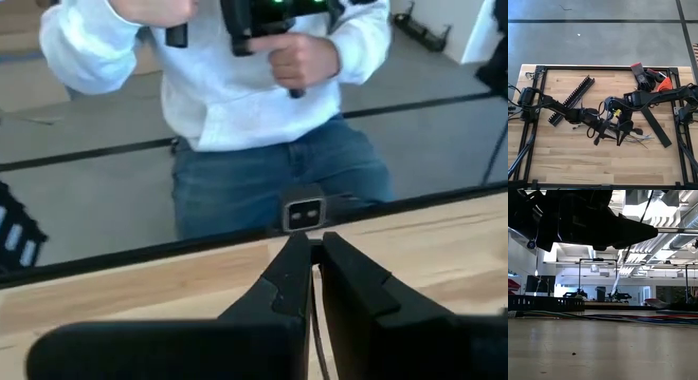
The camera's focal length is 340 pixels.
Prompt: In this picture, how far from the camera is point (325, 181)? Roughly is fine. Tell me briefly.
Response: The photo places point (325, 181) at a depth of 60cm.

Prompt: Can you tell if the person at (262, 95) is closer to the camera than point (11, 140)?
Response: Yep

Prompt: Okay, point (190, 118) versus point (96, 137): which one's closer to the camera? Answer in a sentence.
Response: Comparing point (190, 118) with point (96, 137), the nearer to the camera is point (190, 118).

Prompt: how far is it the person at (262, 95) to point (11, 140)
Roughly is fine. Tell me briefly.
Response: From the person at (262, 95) to point (11, 140) it is 200cm.

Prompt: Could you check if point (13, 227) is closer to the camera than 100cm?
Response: Yep

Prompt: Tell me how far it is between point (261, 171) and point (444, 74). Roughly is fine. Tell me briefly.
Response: A string stretched from point (261, 171) to point (444, 74) would measure 241cm.

